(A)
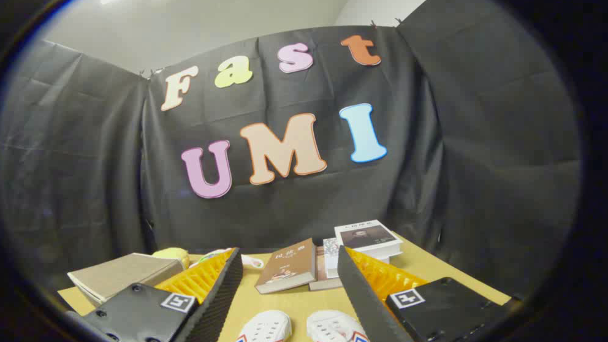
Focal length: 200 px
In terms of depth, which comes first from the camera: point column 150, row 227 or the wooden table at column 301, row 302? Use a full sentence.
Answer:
Of point column 150, row 227 and the wooden table at column 301, row 302, the camera is closer to the wooden table at column 301, row 302.
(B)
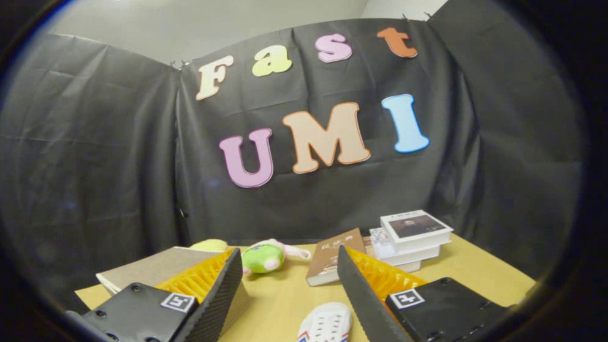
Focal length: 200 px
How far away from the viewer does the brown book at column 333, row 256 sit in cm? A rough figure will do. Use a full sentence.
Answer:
The brown book at column 333, row 256 sits 53 centimetres from the camera.
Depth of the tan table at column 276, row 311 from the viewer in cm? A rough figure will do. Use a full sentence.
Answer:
The range from the camera to the tan table at column 276, row 311 is 35 centimetres.
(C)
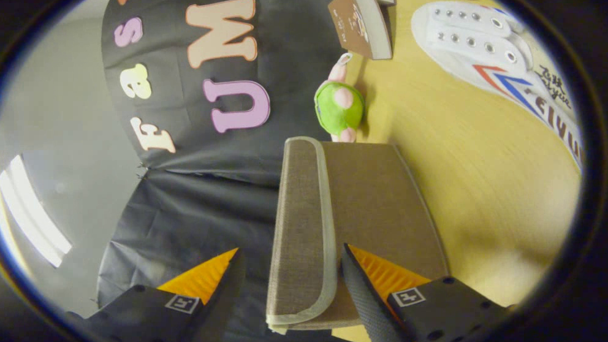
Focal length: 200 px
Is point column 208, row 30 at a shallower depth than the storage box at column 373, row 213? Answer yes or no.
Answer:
No
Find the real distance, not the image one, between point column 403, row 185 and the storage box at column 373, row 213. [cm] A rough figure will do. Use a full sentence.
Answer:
The real-world distance between point column 403, row 185 and the storage box at column 373, row 213 is approximately 7 centimetres.
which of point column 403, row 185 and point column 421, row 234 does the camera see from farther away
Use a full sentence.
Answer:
In this photo, of point column 403, row 185 and point column 421, row 234, the more distant one is point column 403, row 185.
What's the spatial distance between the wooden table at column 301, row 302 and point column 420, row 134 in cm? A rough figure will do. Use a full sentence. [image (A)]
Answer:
Going straight from the wooden table at column 301, row 302 to point column 420, row 134 covers 96 centimetres.
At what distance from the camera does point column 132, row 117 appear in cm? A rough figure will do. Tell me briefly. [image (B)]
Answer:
Point column 132, row 117 sits 80 centimetres from the camera.
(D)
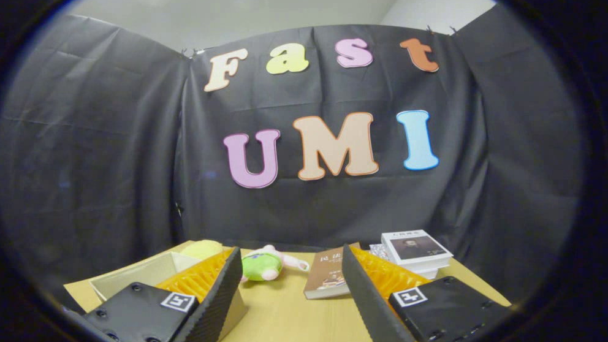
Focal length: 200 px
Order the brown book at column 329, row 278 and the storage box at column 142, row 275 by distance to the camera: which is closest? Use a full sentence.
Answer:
Of the storage box at column 142, row 275 and the brown book at column 329, row 278, the one nearer the lens is the storage box.
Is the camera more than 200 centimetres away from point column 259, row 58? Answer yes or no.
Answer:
No
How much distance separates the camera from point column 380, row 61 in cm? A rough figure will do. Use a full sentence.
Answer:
From where the picture was taken, point column 380, row 61 is about 89 centimetres away.
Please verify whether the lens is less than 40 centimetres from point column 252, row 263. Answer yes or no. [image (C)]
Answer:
No
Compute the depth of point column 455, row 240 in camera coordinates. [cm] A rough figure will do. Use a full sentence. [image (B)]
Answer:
As far as I can tell, point column 455, row 240 is 49 centimetres from the camera.
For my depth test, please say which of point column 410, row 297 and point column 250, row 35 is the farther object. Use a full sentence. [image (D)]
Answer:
Comparing point column 250, row 35 and point column 410, row 297, the more distant object is point column 250, row 35.
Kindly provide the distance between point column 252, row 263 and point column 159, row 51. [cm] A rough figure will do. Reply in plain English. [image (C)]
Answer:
Straight-line distance, point column 252, row 263 to point column 159, row 51: 128 centimetres.
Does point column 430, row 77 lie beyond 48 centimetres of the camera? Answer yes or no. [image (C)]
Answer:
No
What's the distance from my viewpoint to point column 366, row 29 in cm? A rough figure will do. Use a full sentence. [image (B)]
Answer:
The distance from the camera to point column 366, row 29 is 91 centimetres.
